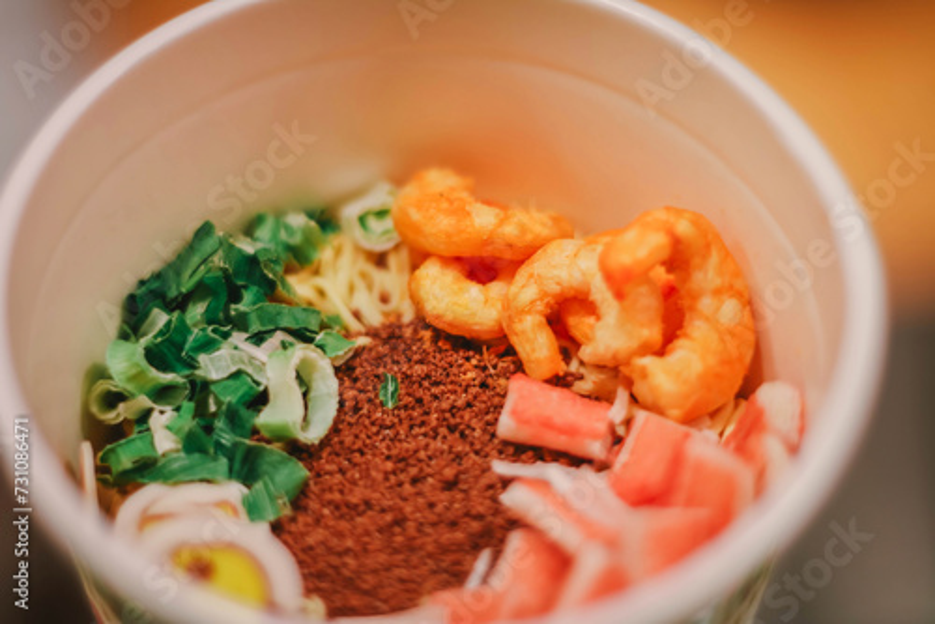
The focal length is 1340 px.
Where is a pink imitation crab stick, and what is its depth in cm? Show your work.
Pixel: (679, 469)
Edges: (621, 451), (752, 496)
Size in pixels = sqrt((752 - 621)^2 + (496 - 451)^2) = 139 px
True size ≈ 1.5 cm
Depth = focal length * true size / size in pixels = 1340 * 1.5 / 139 = 14.5 cm
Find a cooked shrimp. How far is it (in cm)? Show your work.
Pixel: (702, 309)
Edges: (664, 208), (707, 411)
Size in pixels = sqrt((707 - 664)^2 + (411 - 208)^2) = 208 px
True size ≈ 2.4 cm
Depth = focal length * true size / size in pixels = 1340 * 2.4 / 208 = 15.5 cm
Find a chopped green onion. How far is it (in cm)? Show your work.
Pixel: (290, 397)
Edges: (292, 438), (307, 346)
Size in pixels = sqrt((307 - 292)^2 + (438 - 346)^2) = 93 px
True size ≈ 1.1 cm
Depth = focal length * true size / size in pixels = 1340 * 1.1 / 93 = 15.8 cm
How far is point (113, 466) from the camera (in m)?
0.154
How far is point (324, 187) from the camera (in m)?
0.180
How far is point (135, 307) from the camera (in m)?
0.165
